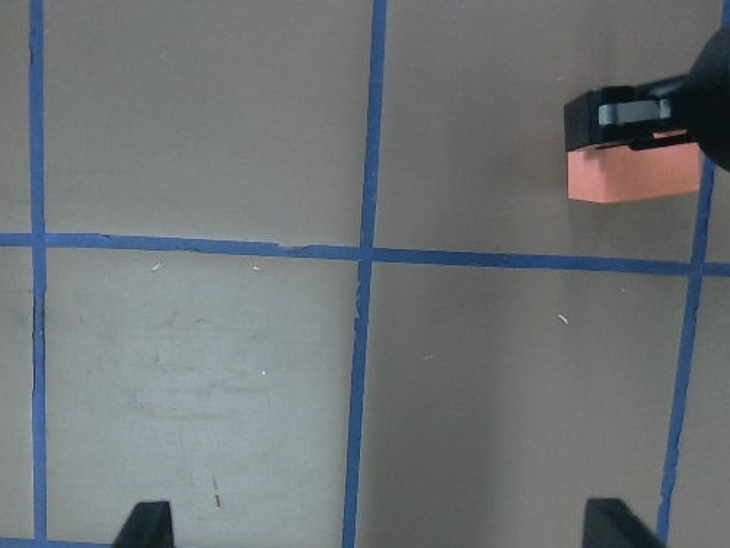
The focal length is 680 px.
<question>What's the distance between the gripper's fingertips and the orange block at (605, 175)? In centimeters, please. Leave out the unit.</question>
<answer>34.5</answer>
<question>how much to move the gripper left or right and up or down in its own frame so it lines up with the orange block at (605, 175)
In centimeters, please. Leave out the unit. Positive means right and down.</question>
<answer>15.5, -8.9</answer>
